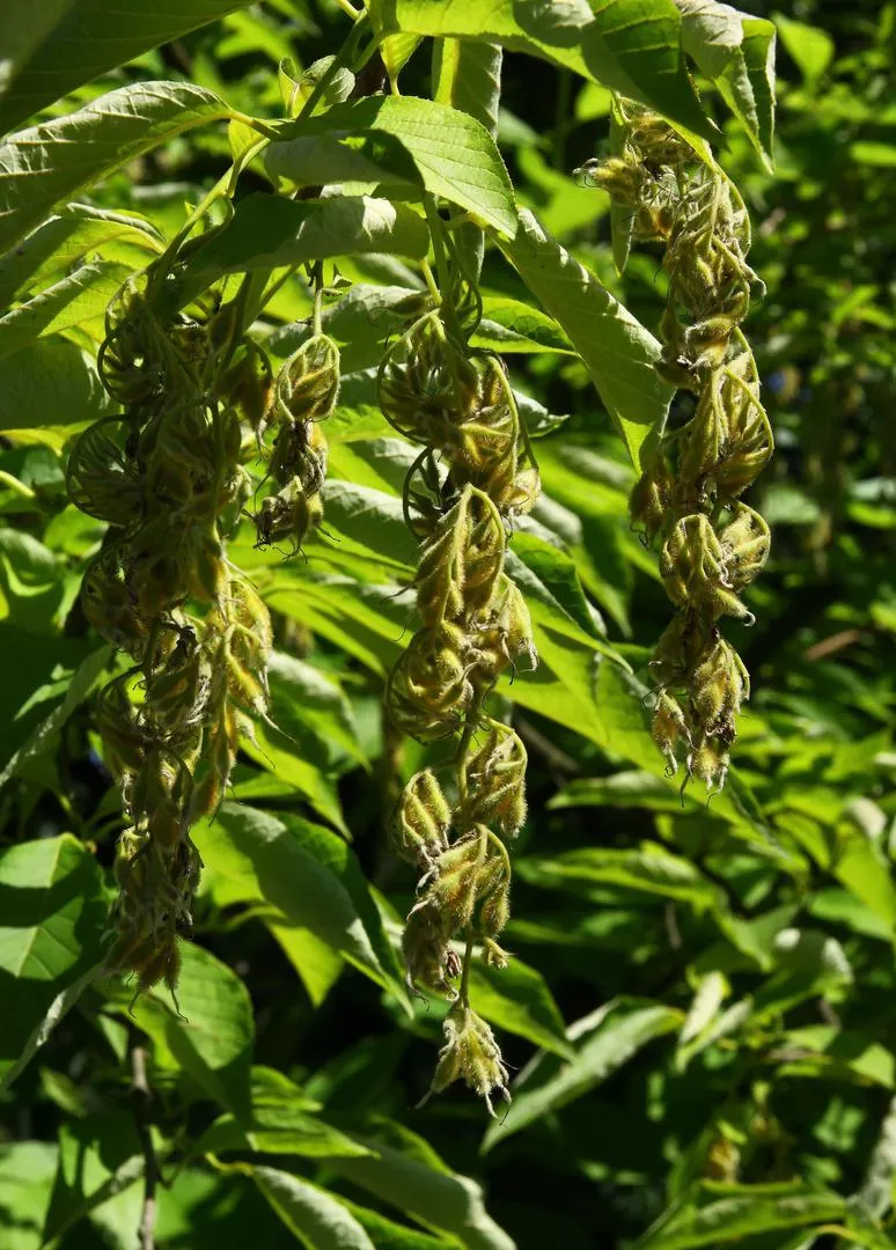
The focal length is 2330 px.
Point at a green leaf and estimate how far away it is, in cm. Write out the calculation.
Position in the image: (595, 331)
Edges: (520, 214), (655, 424)
Size in the image = √((655 − 520)² + (424 − 214)²) = 250 px
True size ≈ 5.2 cm
Depth = focal length × true size / size in the image = 2330 × 5.2 / 250 = 48.5 cm
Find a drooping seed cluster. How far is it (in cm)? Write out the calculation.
Position in the image: (460, 668)
Edges: (454, 311), (485, 1098)
Size in the image = √((485 − 454)² + (1098 − 311)²) = 788 px
True size ≈ 14.9 cm
Depth = focal length × true size / size in the image = 2330 × 14.9 / 788 = 44.1 cm
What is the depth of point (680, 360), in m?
0.45
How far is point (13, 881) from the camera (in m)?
0.64
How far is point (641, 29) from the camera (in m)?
0.44
